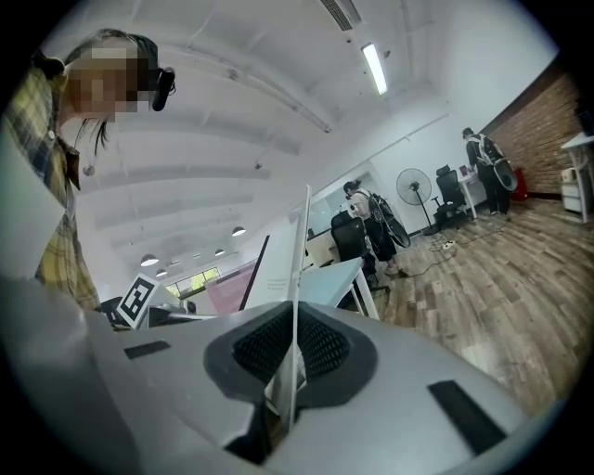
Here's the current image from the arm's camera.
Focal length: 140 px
For pixel (328, 151) and pixel (246, 117), which is farther from the camera?
Answer: pixel (328, 151)
So how far away from us is pixel (401, 191) in this picture? Report lengths in feet.
Answer: 8.5 ft
Is it the case that pixel (348, 284) is closer to the camera than pixel (277, 329)?
Answer: no
Pixel (347, 109) — depth? Report lengths in feet.
Answer: 8.6 ft
What's the distance to pixel (368, 181) from the camera position? Report lengths in feet.
Answer: 10.6 ft
